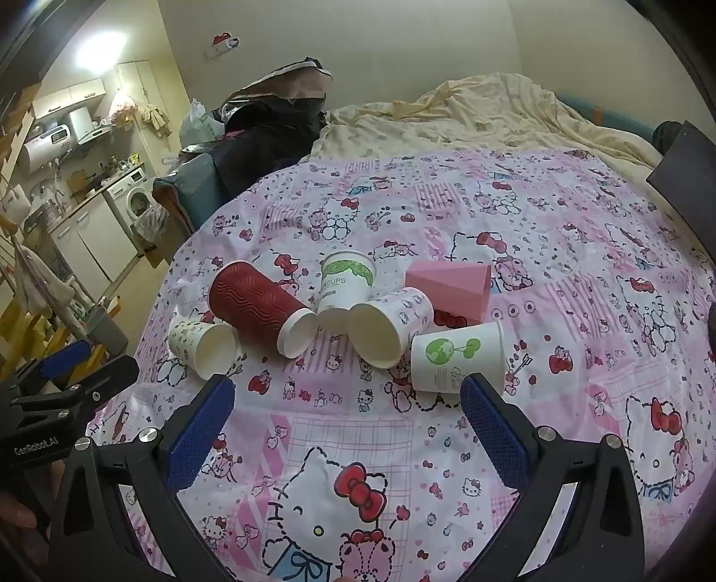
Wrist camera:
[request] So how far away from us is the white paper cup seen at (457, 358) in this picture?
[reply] 20.8cm
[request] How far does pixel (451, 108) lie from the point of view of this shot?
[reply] 101.6cm
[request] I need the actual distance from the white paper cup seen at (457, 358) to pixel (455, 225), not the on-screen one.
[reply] 29.1cm
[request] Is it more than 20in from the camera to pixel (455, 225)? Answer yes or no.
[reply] No
